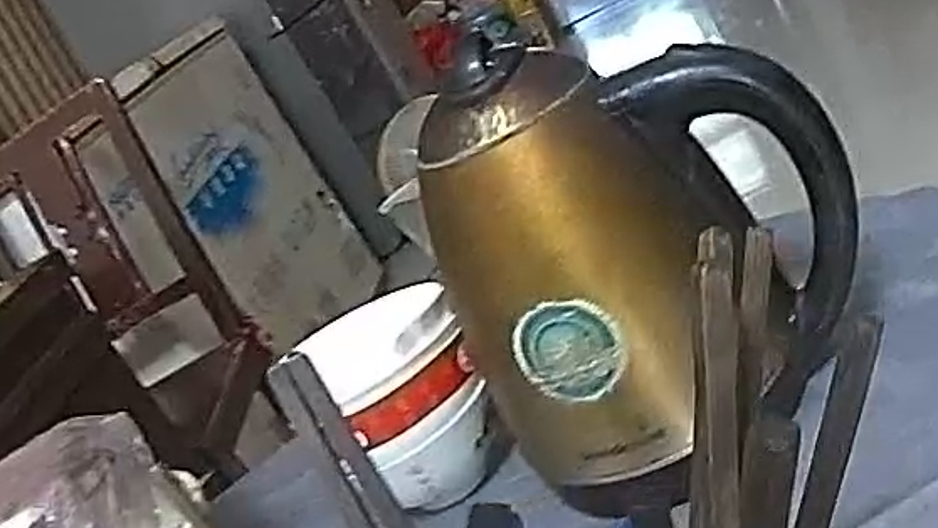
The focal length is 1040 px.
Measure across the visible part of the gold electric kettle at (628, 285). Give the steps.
Physical span ≈ 21.9 cm
Edge pixels: (609, 515), (648, 63)
Apparent span = √((648 - 609)² + (515 - 63)²) = 454 px
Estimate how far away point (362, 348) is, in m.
0.56
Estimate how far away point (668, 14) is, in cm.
398.0
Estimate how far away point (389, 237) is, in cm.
302.1
